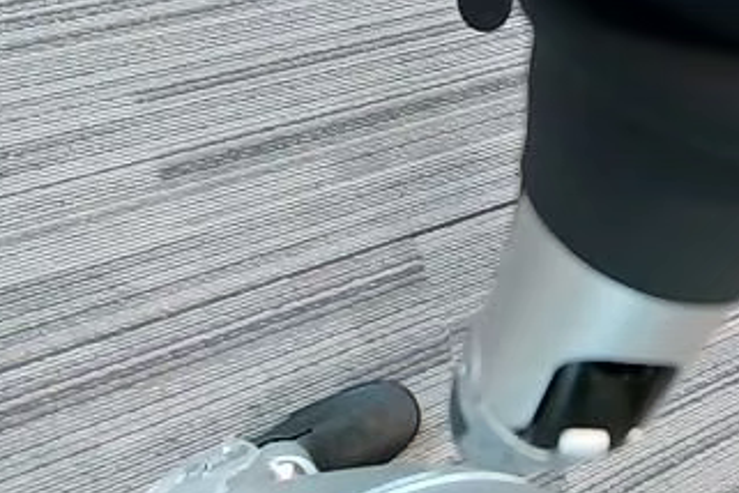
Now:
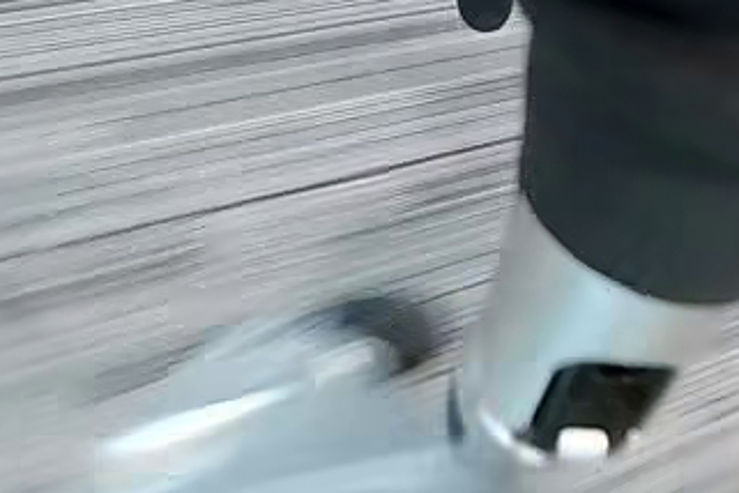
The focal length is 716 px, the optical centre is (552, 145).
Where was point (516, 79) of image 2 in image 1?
hidden
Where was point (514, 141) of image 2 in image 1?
hidden
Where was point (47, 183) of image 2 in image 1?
[304, 224]
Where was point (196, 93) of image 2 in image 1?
[415, 138]
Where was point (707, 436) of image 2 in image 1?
out of view
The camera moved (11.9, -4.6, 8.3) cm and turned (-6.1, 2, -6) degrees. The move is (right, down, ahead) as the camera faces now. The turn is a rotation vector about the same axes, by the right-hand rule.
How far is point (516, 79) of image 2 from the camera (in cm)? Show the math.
Match in image 1: hidden, so can't triangulate
Depth ≈ 57.9 cm
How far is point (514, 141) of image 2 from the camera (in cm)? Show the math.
Match in image 1: hidden, so can't triangulate
Depth ≈ 57.1 cm
